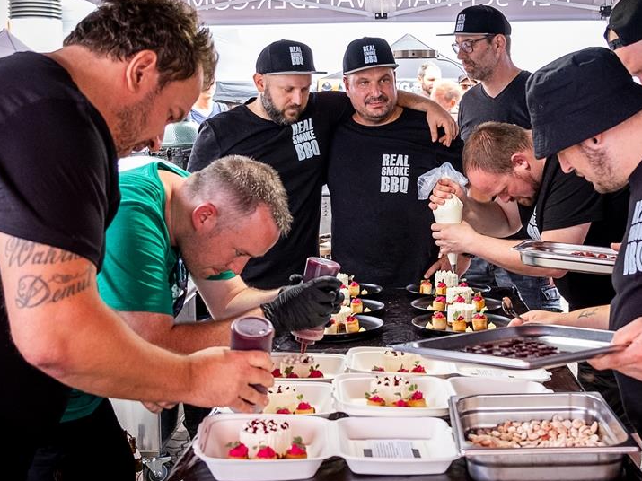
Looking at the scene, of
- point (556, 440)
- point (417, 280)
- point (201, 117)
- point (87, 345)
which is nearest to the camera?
point (87, 345)

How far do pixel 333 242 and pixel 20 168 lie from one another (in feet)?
11.5

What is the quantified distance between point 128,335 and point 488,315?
7.38 ft

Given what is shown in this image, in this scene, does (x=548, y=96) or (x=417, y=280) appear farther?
(x=417, y=280)

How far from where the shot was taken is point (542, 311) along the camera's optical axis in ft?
10.9

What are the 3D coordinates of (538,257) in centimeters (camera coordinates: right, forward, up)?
(76, 303, -6)

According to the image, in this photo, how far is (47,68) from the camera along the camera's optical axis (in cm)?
173

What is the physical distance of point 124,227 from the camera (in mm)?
2469

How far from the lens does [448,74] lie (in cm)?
1203

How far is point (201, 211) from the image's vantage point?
267cm

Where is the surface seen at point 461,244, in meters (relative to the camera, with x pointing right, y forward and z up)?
(0.64, 3.98, -0.02)

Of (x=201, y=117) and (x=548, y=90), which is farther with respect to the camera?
(x=201, y=117)

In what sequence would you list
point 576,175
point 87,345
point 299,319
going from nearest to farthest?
1. point 87,345
2. point 299,319
3. point 576,175

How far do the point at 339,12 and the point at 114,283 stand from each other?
5870mm

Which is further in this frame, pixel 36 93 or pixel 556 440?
pixel 556 440

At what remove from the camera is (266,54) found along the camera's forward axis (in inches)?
203

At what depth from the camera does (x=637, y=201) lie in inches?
83.5

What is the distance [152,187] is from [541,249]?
151 centimetres

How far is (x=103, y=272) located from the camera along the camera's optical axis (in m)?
2.51

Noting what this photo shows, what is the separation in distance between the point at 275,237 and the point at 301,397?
1.63 ft

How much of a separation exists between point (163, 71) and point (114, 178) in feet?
0.87

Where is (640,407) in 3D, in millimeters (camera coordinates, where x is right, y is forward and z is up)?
(796, 2149, -418)

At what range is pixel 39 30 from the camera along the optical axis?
45.8 feet
